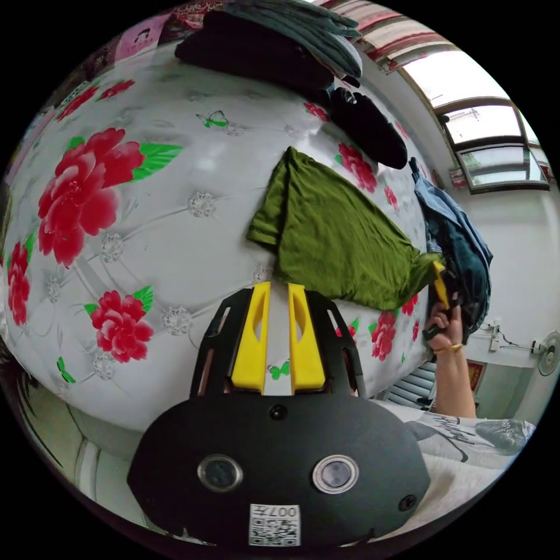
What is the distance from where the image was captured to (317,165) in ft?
0.764

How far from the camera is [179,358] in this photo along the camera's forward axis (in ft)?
0.495

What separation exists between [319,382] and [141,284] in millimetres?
185

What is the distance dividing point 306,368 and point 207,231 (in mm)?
170

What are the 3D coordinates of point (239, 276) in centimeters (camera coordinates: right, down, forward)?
(-5.0, -1.0, 18.8)

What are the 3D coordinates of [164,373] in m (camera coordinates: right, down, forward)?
(-0.132, 0.099, 0.140)

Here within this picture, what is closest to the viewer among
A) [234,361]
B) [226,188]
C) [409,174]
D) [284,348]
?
[234,361]

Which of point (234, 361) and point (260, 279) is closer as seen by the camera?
point (234, 361)

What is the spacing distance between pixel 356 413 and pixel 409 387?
7.138 feet

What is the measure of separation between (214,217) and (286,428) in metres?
0.197

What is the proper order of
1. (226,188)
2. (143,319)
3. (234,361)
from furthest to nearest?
1. (226,188)
2. (143,319)
3. (234,361)

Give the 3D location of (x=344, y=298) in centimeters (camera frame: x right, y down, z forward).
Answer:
(10.3, 2.3, 26.0)

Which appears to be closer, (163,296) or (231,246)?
(163,296)

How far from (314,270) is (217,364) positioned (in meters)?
0.186

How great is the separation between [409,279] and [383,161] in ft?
1.136

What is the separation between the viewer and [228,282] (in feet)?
0.596

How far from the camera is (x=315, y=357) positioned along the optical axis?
71 millimetres

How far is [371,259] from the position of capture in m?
0.299

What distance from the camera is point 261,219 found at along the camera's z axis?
0.637 ft

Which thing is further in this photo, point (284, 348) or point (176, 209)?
point (284, 348)

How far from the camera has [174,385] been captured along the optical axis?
14.3cm

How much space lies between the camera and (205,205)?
165 millimetres

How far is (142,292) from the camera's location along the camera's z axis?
135 mm
